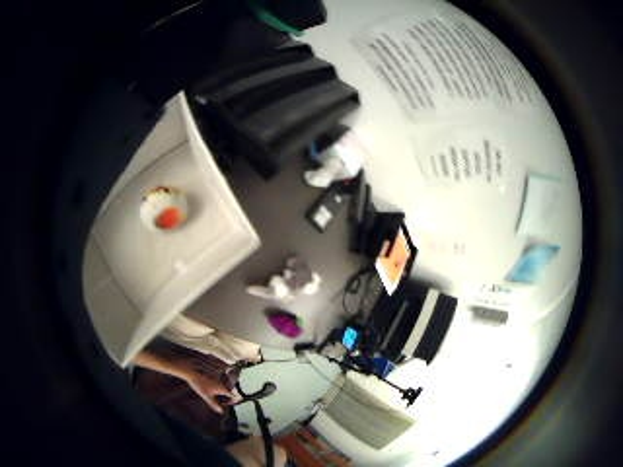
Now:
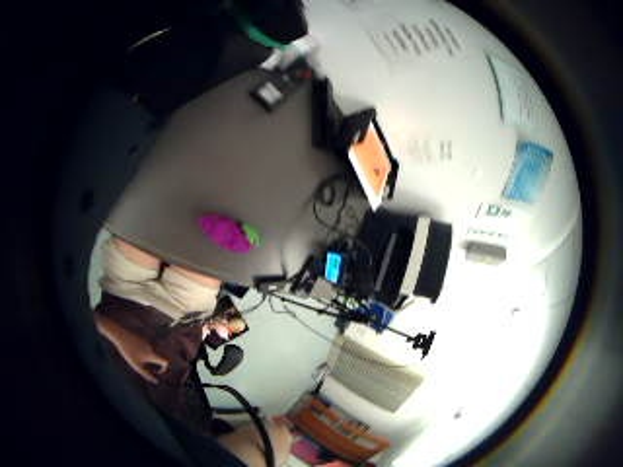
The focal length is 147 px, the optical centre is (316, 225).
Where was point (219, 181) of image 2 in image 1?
hidden
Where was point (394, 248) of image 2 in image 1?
[403, 314]
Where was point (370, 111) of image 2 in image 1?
[400, 217]
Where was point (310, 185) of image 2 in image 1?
[343, 281]
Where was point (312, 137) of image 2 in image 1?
[349, 244]
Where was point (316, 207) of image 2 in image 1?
[345, 296]
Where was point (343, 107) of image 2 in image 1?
[376, 206]
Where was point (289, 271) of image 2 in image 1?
[317, 340]
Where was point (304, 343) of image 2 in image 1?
[306, 381]
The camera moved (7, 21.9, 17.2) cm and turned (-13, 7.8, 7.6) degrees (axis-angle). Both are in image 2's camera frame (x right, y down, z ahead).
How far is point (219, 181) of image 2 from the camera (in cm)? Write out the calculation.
In image 1: hidden, so can't triangulate
Depth ≈ 28.5 cm
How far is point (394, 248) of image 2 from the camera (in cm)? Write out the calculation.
In image 1: (403, 314)
Lens distortion: too large to triangulate
Depth ≈ 99.5 cm
